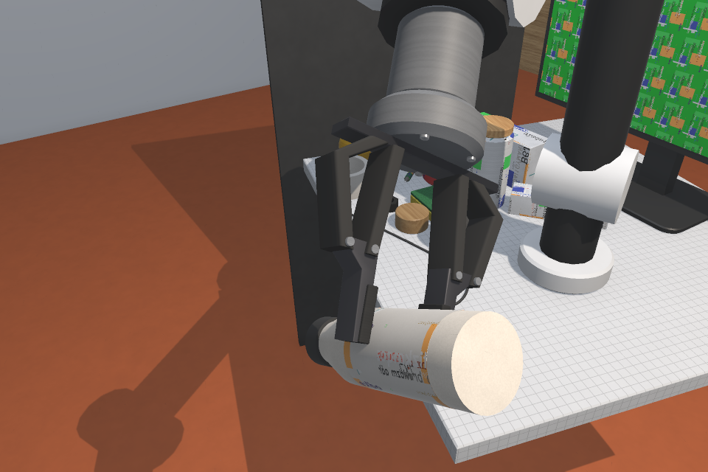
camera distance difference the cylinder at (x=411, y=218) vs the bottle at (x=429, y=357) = 0.66 m
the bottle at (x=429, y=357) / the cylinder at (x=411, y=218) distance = 0.67 m
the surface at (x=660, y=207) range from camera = 0.94 m
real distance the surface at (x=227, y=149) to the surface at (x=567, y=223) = 2.64 m
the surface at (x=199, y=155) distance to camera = 3.07 m
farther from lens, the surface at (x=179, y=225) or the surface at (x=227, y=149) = the surface at (x=227, y=149)
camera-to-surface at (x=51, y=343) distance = 1.87 m
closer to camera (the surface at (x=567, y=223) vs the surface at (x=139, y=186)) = the surface at (x=567, y=223)
